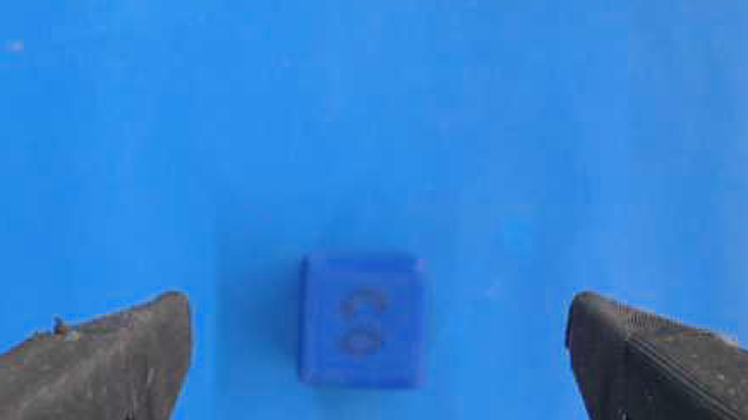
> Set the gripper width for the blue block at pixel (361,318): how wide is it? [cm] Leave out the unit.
3.6
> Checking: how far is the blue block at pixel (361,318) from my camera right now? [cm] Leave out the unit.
31.7
